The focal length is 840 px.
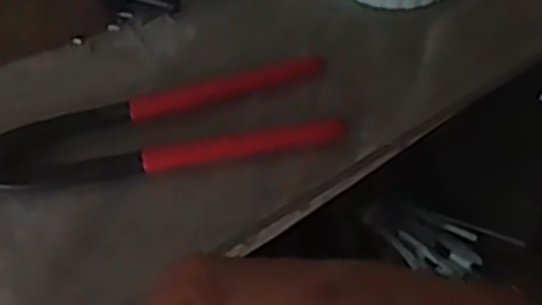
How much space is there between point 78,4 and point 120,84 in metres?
0.053

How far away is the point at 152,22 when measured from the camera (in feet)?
1.536

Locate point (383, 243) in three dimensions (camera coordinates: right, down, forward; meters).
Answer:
(0.167, 0.135, 1.245)

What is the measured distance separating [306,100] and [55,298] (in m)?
0.157

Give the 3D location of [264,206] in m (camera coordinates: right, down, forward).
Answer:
(-0.003, 0.025, 0.396)

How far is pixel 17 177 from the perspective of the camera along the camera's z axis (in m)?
0.399

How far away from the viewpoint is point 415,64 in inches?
17.97

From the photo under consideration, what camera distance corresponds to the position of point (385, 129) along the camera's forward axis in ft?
1.395

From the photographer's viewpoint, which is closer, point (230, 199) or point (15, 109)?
point (230, 199)

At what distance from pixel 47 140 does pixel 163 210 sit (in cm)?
6.7

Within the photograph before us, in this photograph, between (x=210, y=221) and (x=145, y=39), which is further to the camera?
(x=145, y=39)

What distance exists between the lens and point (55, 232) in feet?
1.274

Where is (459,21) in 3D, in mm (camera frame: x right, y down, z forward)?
(106, -74, 472)

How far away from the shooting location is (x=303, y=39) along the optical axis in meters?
0.463

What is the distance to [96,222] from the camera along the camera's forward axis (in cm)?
39.1

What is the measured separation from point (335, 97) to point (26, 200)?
162mm

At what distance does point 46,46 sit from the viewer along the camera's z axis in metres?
0.459

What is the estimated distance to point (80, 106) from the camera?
17.25 inches

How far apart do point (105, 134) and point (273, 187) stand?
0.087m

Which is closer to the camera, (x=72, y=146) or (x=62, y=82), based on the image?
(x=72, y=146)
